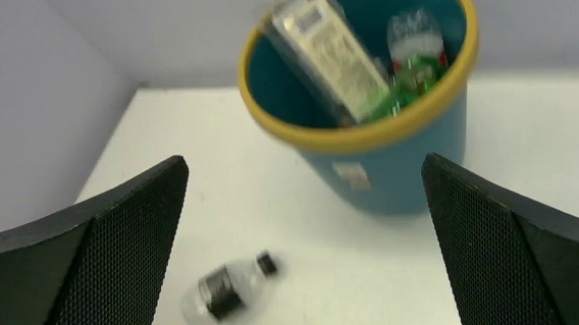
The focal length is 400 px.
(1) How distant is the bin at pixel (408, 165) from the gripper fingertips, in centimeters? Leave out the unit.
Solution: 26.6
